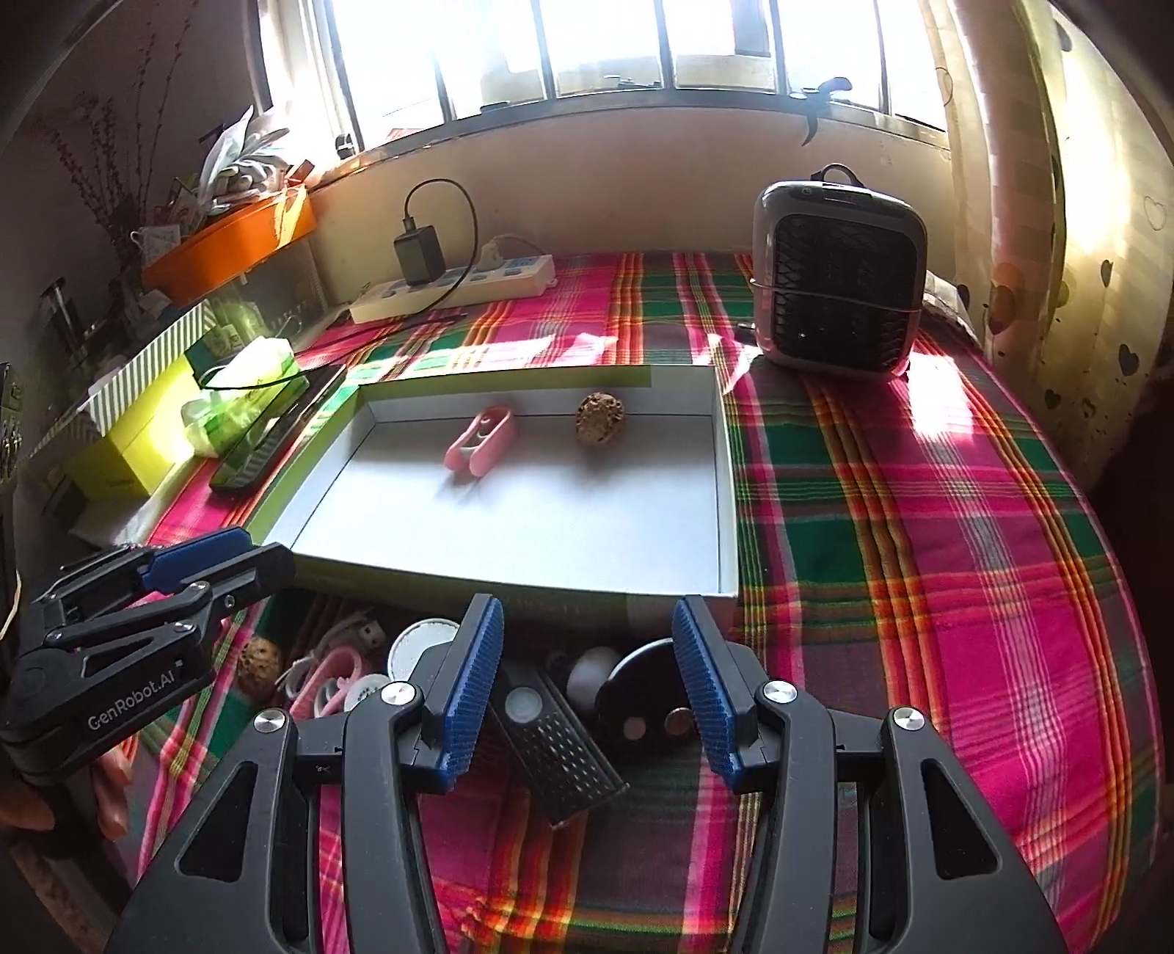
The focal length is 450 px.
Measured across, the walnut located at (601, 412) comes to 1 inch.
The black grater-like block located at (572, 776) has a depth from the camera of 5 inches.
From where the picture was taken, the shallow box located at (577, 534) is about 8 inches away.
